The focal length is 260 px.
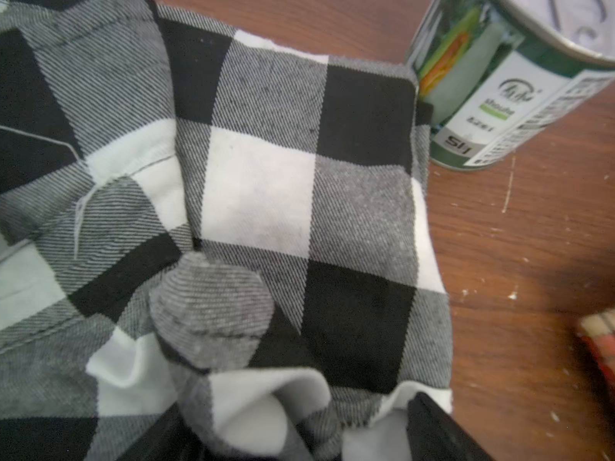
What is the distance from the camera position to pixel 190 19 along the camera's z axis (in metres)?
0.113

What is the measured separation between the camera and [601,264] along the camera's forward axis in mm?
140

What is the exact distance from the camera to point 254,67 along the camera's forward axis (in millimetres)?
112

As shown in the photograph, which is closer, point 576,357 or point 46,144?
point 46,144

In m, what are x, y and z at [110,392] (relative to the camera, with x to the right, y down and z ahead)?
(-0.066, 0.051, 0.083)

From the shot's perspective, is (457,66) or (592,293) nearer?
(457,66)

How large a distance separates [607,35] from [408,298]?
0.107 m

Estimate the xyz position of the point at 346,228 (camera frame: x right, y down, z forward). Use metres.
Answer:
(0.015, 0.000, 0.103)

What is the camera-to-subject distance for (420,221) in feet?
0.357

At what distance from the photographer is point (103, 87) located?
0.094 metres

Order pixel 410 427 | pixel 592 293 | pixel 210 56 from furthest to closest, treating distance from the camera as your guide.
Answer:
1. pixel 592 293
2. pixel 210 56
3. pixel 410 427

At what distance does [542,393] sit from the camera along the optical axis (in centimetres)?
11.9

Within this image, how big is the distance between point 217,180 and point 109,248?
1.73 inches

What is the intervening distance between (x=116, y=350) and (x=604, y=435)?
211 millimetres

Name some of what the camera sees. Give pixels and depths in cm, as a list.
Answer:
- black-and-white check shirt (253, 180): 10.0 cm
- tin can (492, 99): 10.7 cm

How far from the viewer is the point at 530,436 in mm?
113

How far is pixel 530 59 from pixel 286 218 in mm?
100

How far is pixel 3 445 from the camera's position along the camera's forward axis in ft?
0.246
